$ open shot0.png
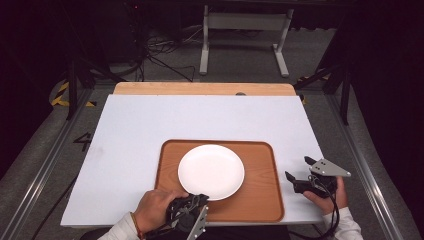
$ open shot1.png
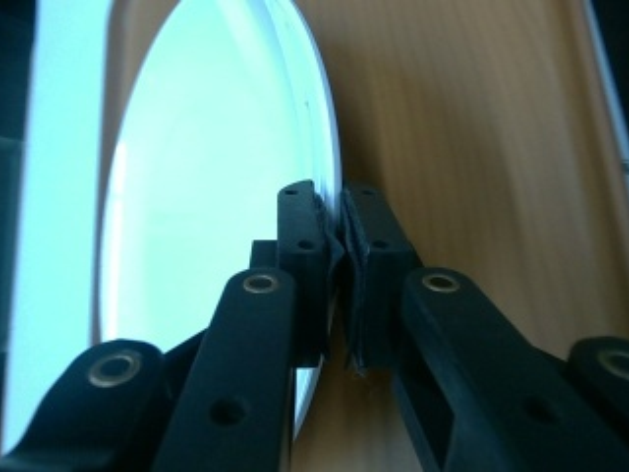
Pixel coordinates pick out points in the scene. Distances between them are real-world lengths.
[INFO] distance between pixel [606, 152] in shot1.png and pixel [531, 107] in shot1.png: 2.2 cm.
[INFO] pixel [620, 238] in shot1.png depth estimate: 9.7 cm.
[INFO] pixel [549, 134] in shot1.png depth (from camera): 10.9 cm.
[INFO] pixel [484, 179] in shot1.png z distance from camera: 11.9 cm.
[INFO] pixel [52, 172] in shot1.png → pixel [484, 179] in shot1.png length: 40.4 cm.
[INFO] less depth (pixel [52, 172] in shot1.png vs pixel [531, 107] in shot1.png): Pixel [531, 107] in shot1.png.
